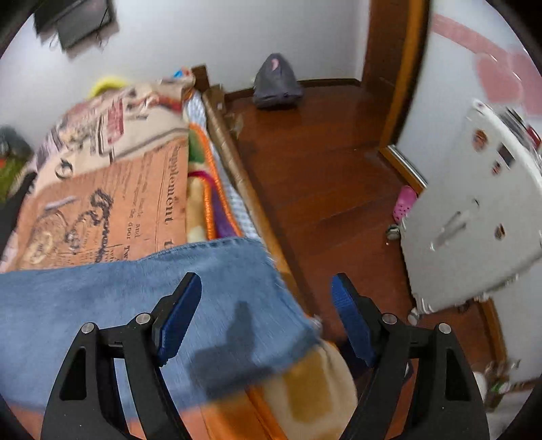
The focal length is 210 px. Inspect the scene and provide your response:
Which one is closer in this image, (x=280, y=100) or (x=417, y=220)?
(x=417, y=220)

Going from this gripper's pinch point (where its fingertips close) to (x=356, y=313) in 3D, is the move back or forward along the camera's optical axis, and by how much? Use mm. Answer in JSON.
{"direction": "back", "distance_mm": 53}

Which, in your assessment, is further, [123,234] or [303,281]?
[303,281]

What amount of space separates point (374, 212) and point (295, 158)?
0.458 metres

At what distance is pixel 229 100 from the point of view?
1.389 meters

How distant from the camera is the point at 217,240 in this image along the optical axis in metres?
0.195

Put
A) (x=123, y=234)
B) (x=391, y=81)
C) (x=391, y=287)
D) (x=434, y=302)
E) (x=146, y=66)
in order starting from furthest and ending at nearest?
(x=391, y=81) → (x=146, y=66) → (x=391, y=287) → (x=434, y=302) → (x=123, y=234)

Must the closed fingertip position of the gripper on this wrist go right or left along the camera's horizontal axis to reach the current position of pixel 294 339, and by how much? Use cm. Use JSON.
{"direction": "right", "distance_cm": 2.1}

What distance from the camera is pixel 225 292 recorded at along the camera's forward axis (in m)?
0.167

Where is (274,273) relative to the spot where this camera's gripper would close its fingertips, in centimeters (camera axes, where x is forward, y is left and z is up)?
(5.5, -0.8, -0.8)

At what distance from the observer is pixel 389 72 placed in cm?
108.5

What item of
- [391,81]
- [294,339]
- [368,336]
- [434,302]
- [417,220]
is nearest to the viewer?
[368,336]

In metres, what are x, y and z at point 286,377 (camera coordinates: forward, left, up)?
(0.143, -0.018, -0.130)

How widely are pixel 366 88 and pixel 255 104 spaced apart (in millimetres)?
1080

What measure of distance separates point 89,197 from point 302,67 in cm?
175.2

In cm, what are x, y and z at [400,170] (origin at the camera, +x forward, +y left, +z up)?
(85.6, -66.8, 27.0)

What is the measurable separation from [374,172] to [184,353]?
3.499ft

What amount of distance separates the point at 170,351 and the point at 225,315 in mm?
92

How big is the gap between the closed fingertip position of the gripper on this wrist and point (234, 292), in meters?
0.051

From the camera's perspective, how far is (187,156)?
0.283m

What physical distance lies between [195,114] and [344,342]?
825 mm

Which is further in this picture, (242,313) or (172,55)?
(172,55)

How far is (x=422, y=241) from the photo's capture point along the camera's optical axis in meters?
0.521

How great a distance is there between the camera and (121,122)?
0.308m

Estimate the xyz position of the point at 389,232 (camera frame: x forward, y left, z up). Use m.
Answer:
(0.710, -0.483, -0.031)

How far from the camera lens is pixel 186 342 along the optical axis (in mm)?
131

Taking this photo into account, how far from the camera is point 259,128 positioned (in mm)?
1155
